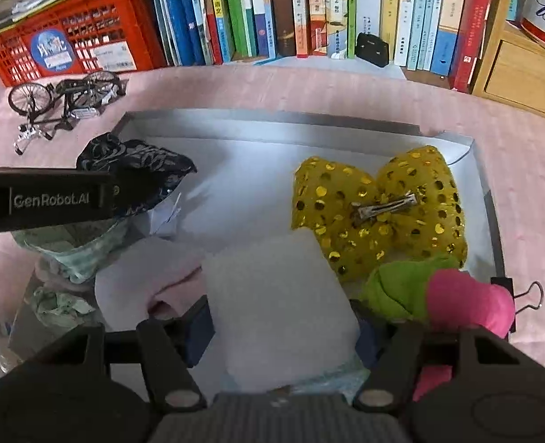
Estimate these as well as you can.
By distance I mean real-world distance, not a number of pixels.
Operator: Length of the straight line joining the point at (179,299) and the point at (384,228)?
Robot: Straight-line distance, the point at (179,299) to the point at (384,228): 11.9 cm.
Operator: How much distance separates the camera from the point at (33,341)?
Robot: The point at (33,341) appears at a camera distance of 16.8 cm.
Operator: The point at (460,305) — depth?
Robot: The camera's distance to the point at (460,305) comes out to 11.0 cm.
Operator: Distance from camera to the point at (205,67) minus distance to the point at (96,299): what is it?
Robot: The additional distance from the camera to the point at (205,67), beyond the point at (96,299), is 17.4 cm.
